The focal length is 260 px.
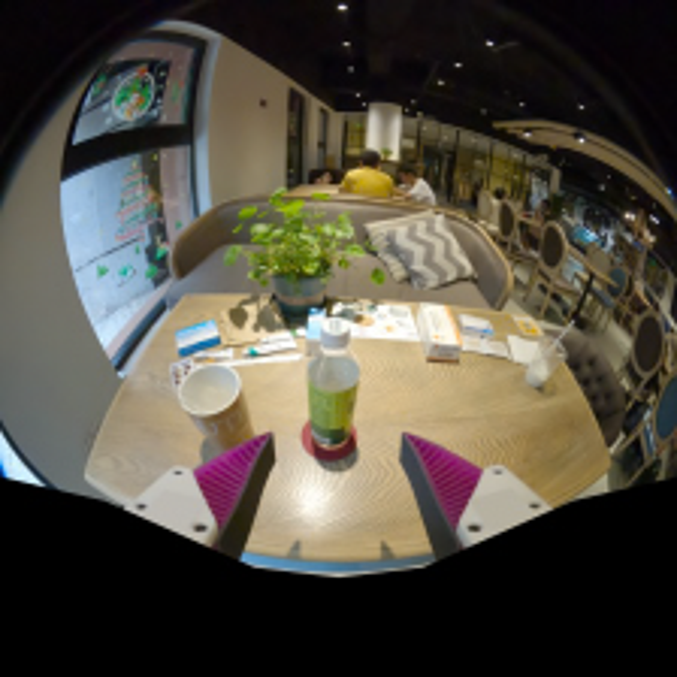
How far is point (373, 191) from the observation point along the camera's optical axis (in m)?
2.02

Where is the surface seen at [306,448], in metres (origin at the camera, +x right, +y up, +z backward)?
(-0.052, -0.175, -0.385)

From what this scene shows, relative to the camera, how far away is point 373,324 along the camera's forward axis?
2.117 ft

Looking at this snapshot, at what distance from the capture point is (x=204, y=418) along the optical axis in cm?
27.7

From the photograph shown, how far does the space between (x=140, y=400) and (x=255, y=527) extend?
13.64 inches

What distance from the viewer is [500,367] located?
21.51 inches

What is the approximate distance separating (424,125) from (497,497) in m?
6.21

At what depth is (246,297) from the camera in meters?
0.72

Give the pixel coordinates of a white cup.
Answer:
[210,391]

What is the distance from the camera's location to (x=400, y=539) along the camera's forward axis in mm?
272

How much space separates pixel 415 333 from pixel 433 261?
0.81 m

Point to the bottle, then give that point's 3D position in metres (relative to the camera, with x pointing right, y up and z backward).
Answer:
(333, 394), at (-0.007, -0.064, -0.293)

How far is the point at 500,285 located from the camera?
1.12m

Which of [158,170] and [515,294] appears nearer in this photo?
[158,170]

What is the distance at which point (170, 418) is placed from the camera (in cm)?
39.4

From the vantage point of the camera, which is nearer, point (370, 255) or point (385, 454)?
point (385, 454)

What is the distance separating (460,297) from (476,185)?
529.1cm

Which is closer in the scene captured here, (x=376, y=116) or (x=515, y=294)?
(x=515, y=294)

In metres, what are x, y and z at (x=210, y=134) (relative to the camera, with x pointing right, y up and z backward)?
(-0.892, 1.389, -1.211)
